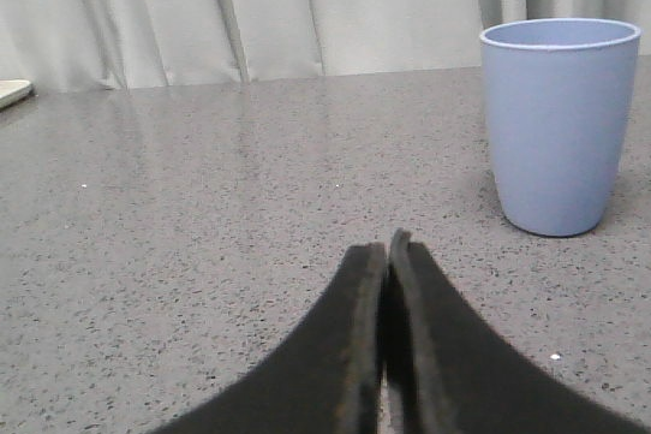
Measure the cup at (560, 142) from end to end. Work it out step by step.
Physical size ≈ 12.1 cm
Opposite edges: (560, 18), (560, 236)
Size in the image = 236 − 18 = 218 px
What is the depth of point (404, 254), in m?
0.112
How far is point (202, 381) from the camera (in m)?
0.231
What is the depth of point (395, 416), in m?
0.098
